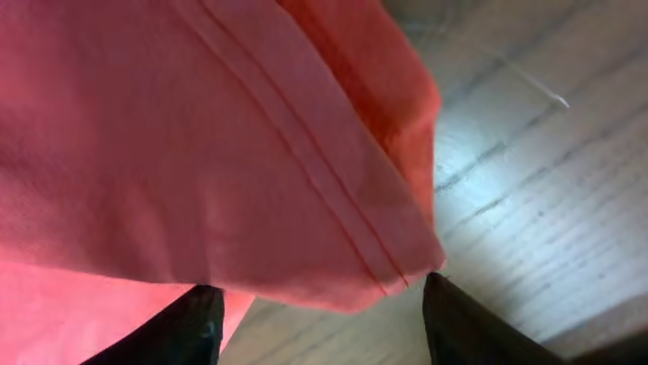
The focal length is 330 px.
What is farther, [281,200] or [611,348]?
[611,348]

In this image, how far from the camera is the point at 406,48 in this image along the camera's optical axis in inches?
2.76

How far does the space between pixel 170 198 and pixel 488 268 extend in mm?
102

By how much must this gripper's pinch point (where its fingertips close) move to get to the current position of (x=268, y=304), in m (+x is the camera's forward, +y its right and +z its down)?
(0.024, -0.019, 0.010)

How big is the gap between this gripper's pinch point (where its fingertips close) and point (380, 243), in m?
0.029

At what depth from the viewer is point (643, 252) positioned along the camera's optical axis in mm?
108

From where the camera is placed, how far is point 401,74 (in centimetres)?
7.1

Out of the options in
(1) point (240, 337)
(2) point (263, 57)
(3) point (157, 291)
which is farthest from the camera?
(1) point (240, 337)

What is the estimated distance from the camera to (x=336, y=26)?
0.225 ft

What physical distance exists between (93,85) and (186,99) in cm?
2.2

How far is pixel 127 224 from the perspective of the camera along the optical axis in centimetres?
8.9

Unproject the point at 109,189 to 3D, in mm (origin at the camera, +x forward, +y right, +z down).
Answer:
(85, -55, 2)

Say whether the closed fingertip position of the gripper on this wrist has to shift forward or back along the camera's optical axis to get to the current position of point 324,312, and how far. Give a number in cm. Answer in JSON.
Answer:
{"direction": "forward", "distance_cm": 2.6}

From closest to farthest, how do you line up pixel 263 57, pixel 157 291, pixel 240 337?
pixel 263 57
pixel 157 291
pixel 240 337

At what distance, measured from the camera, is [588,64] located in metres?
0.077

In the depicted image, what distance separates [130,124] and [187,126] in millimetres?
14

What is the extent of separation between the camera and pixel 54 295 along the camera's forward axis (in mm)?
111

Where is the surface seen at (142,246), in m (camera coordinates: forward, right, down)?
(0.092, -0.050, 0.018)

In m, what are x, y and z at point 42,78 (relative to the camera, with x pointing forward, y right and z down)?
(0.073, -0.063, -0.023)

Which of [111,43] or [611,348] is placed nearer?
[111,43]

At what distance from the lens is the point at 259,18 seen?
0.222 ft

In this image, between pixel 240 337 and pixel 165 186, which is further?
pixel 240 337

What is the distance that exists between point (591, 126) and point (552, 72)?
20 millimetres

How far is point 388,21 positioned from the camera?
0.070 metres

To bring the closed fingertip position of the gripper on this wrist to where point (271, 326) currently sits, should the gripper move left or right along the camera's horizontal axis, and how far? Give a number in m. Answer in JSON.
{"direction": "left", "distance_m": 0.019}

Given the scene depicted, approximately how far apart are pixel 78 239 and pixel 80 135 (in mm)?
32
